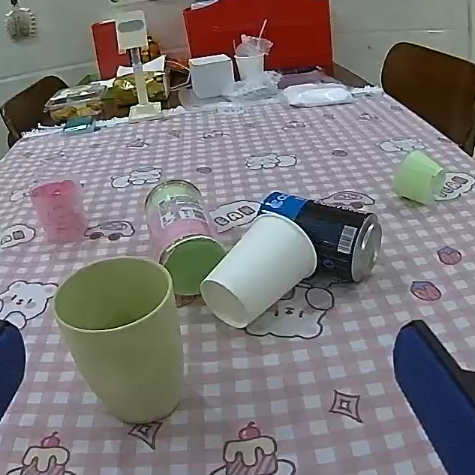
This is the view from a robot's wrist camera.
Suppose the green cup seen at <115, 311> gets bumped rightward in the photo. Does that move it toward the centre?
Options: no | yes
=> yes
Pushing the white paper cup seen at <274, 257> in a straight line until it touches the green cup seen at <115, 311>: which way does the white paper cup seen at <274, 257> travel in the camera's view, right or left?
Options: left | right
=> left
